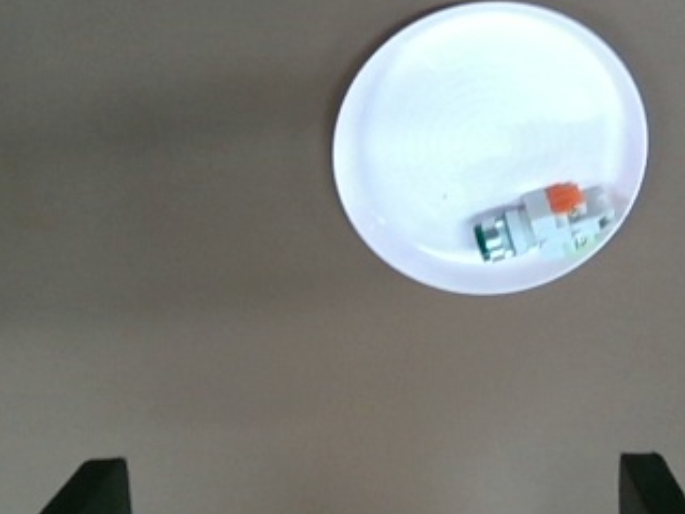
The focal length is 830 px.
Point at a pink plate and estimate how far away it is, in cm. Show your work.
Location: (461, 112)
Edge pixels: (332, 147), (647, 147)
Size in pixels = 647 - 332 = 315 px
Actual size ≈ 18.7 cm
Distance from the camera = focal length * actual size / size in pixels = 830 * 18.7 / 315 = 49.3 cm
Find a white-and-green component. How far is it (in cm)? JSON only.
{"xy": [540, 225], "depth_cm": 48.8}
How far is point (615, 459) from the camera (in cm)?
60.2
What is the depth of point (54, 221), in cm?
51.5
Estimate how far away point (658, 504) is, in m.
0.127
